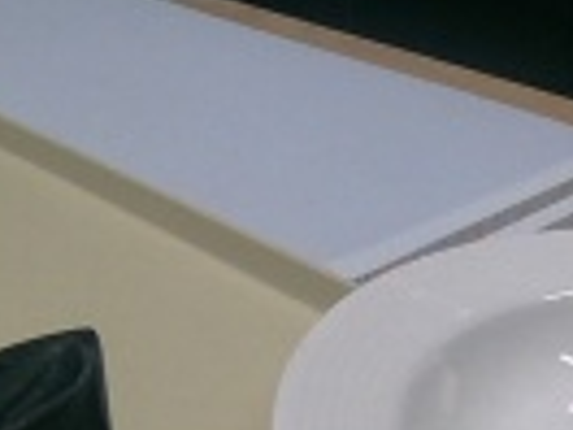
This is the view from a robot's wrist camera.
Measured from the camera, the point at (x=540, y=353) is two hundred seventy-four millimetres away.
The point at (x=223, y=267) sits three hundred fifty-five millimetres from the camera.
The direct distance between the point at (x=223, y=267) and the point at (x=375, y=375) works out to one hundred twenty-three millimetres.
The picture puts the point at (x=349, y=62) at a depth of six hundred eighteen millimetres.
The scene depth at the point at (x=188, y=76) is five hundred eighty-eight millimetres.
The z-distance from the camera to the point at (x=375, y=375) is two hundred forty-three millimetres.
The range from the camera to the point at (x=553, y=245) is three hundred two millimetres.
